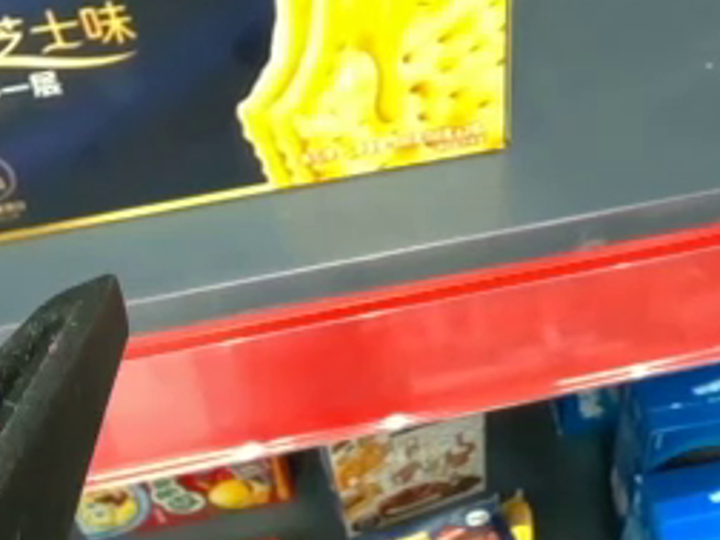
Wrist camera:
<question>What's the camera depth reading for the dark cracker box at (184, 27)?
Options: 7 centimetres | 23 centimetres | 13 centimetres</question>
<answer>23 centimetres</answer>
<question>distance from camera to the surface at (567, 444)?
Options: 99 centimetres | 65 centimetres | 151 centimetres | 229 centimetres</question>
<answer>65 centimetres</answer>
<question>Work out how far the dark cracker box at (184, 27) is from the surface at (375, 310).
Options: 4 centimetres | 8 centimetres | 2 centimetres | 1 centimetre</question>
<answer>8 centimetres</answer>
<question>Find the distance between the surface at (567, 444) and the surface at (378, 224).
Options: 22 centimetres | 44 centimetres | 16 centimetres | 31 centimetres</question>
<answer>44 centimetres</answer>
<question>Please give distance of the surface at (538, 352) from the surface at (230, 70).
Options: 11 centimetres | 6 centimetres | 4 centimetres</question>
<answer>11 centimetres</answer>
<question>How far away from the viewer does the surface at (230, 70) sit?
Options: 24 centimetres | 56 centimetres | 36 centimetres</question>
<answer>24 centimetres</answer>
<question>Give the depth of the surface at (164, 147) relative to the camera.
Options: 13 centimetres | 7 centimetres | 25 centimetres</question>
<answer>25 centimetres</answer>
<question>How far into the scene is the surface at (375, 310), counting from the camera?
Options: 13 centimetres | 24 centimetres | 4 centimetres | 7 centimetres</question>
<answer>24 centimetres</answer>
